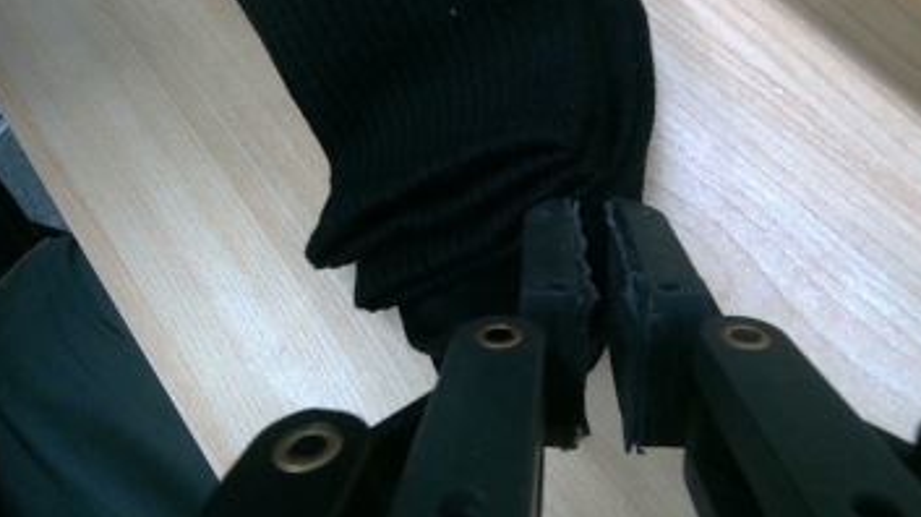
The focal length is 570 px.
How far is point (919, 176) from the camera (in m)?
0.127
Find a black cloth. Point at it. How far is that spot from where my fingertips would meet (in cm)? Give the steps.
Where the fingertips would meet: pixel (586, 241), depth ≈ 11.2 cm
Black cloth: pixel (444, 9), depth ≈ 11.4 cm
Ahead = object depth - fingertip depth = 11.4 - 11.2 = 0.2 cm
Right of the fingertips ≈ -2.8 cm
Down from the fingertips ≈ -4.7 cm
Straight-line distance = sqrt(ahead^2 + right^2 + down^2) = sqrt(0.2^2 + (-2.8)^2 + (-4.7)^2) = 5.5 cm
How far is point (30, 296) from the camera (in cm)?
25.6
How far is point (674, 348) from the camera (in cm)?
6.9
